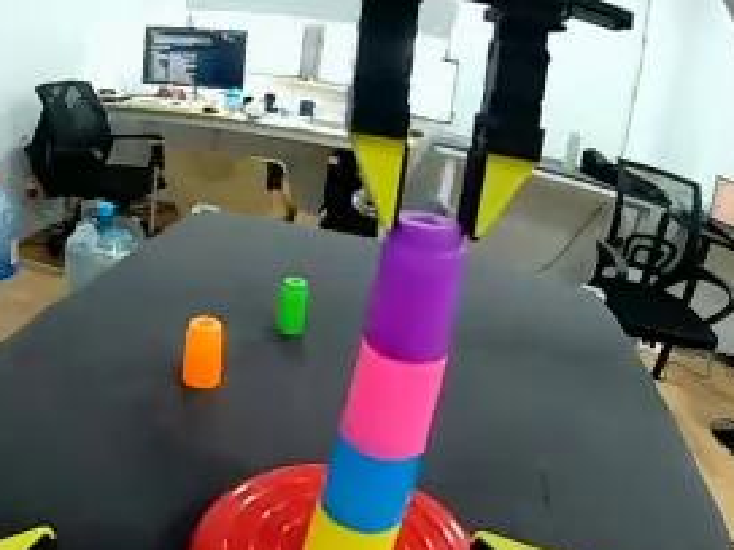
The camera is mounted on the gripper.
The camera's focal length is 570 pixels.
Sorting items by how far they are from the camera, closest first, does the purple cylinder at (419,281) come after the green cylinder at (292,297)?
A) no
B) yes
A)
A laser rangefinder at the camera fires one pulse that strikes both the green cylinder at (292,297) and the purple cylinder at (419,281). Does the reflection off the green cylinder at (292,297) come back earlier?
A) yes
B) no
B)
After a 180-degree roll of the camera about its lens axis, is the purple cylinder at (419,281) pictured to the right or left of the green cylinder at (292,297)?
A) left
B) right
A)
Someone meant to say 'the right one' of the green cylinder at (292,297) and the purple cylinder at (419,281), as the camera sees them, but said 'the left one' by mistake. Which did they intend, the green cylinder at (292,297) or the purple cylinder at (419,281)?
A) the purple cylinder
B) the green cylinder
A)
